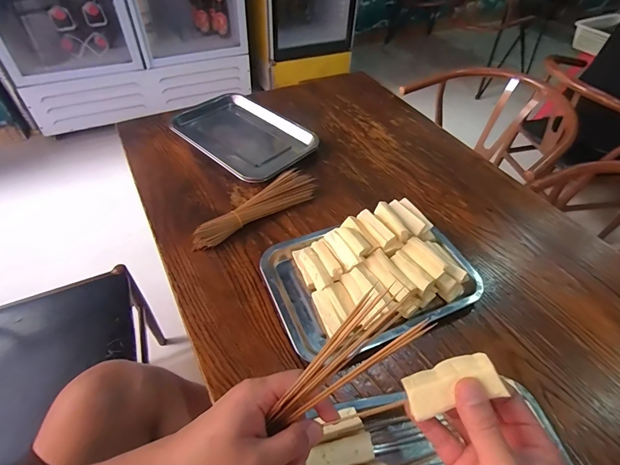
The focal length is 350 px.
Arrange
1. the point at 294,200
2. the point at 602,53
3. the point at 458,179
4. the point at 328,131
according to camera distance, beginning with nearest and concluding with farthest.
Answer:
the point at 294,200 < the point at 458,179 < the point at 328,131 < the point at 602,53

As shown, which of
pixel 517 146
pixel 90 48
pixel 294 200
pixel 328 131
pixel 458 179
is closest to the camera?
pixel 294 200

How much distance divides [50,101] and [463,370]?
2003 mm

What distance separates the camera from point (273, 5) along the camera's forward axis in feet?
7.451

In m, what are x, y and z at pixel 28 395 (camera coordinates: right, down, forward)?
(-0.596, 0.345, 0.732)

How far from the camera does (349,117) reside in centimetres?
86.3

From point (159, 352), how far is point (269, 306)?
0.801 meters

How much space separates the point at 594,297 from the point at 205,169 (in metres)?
0.722

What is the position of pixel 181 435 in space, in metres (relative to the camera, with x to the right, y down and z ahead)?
(-0.107, 0.170, 0.289)

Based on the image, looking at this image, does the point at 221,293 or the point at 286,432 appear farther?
the point at 221,293

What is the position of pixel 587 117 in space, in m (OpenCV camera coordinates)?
(1.125, -0.469, 1.404)

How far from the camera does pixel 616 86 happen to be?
3.963 feet

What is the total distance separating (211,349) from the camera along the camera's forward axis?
18.19 inches

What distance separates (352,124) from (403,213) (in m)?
0.361

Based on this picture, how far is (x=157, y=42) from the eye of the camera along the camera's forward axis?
96.13 inches

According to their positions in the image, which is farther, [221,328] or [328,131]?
[328,131]

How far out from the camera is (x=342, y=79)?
1.053 meters

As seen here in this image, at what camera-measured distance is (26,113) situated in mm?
1595

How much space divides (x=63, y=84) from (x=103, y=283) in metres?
1.296

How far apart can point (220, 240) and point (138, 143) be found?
0.371 metres

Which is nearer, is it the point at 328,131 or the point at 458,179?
the point at 458,179

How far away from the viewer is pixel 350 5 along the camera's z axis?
2056 mm

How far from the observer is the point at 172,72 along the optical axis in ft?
6.014
